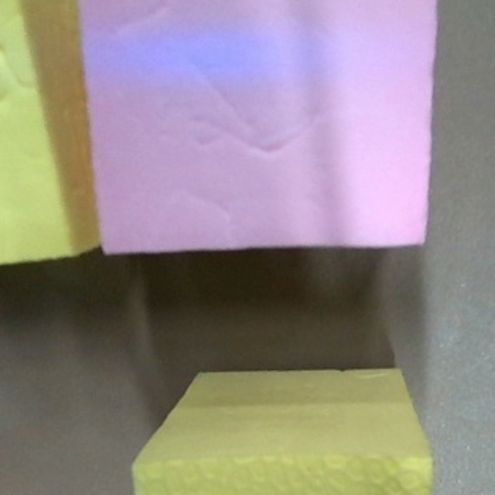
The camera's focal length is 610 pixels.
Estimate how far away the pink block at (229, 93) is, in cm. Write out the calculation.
Physical span ≈ 6.2 cm
Edges: (89, 93), (431, 93)
Span in pixels = 431 - 89 = 342 px
Depth = focal length × physical span / span in pixels = 610 × 6.2 / 342 = 11.1 cm
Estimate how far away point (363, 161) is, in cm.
11.2
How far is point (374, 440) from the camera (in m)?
0.125
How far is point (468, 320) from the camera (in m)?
0.181
